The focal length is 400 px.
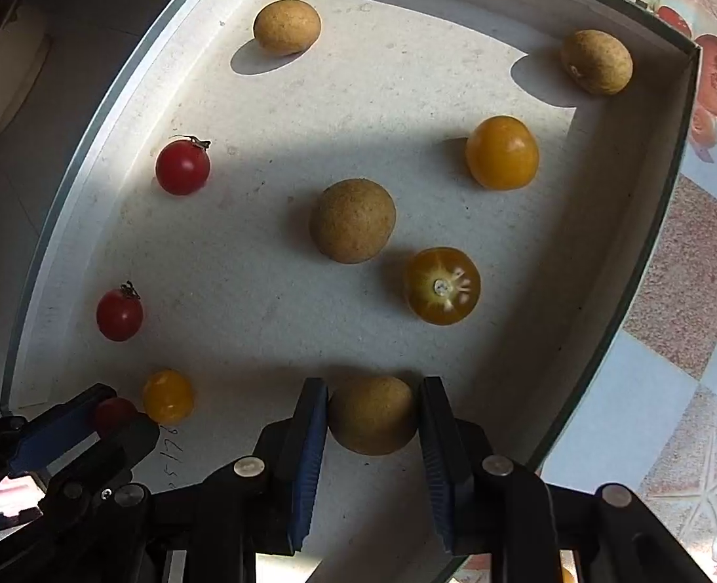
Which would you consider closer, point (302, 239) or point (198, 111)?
point (302, 239)

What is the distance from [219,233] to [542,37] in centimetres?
15.3

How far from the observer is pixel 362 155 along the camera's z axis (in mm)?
140

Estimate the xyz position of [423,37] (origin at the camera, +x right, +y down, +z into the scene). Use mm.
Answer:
(25, -102, 138)

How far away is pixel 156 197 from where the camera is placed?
0.164 metres

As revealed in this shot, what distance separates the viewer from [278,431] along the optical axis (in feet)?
0.329

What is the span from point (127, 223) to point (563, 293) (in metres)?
0.187

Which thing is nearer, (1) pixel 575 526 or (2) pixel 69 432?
(1) pixel 575 526

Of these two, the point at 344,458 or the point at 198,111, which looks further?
the point at 198,111

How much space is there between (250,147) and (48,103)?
1708 mm

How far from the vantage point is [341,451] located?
133 mm

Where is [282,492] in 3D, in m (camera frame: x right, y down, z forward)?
(-0.016, 0.041, 0.074)

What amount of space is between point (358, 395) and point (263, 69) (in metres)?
0.141

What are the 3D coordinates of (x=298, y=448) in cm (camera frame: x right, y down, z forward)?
(-1.4, 3.6, 8.8)

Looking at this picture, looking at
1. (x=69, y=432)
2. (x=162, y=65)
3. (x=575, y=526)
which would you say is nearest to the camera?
(x=575, y=526)

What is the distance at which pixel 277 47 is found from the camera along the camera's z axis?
139 millimetres

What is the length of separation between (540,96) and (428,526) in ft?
0.527

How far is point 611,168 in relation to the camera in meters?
0.117

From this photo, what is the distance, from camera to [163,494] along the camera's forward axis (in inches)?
2.81

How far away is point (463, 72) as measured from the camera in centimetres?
13.3

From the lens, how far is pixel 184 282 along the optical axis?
0.509ft

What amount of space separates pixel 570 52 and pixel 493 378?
11.6cm

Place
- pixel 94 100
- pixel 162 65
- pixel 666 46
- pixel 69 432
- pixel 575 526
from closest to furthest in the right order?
pixel 575 526
pixel 666 46
pixel 69 432
pixel 162 65
pixel 94 100
